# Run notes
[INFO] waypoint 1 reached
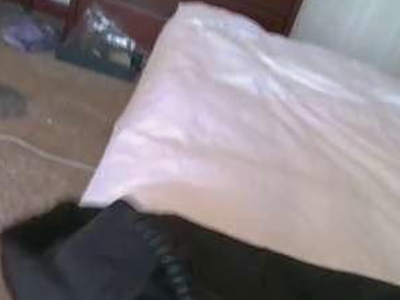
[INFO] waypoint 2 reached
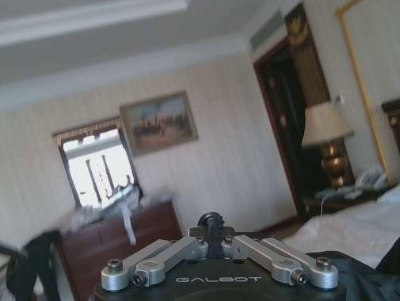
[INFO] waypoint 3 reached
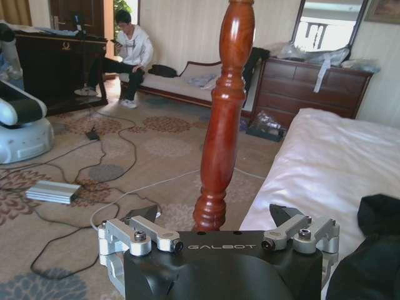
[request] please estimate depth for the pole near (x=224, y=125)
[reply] 0.64 meters
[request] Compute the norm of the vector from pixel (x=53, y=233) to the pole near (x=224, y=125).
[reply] 1.07 meters
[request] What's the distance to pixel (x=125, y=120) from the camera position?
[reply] 2.85 meters
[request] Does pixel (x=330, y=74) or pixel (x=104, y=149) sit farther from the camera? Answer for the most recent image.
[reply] pixel (x=330, y=74)
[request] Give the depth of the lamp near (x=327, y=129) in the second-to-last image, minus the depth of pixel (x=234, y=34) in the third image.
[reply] 2.04 meters
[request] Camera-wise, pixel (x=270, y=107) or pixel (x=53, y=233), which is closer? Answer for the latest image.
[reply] pixel (x=53, y=233)
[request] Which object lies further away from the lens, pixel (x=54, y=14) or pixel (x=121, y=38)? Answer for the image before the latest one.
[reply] pixel (x=121, y=38)
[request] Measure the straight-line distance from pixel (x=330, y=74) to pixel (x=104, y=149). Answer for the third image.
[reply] 2.48 meters
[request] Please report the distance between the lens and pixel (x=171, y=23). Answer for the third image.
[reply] 3.75 meters
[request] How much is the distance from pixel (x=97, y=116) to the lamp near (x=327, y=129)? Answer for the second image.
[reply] 2.40 meters
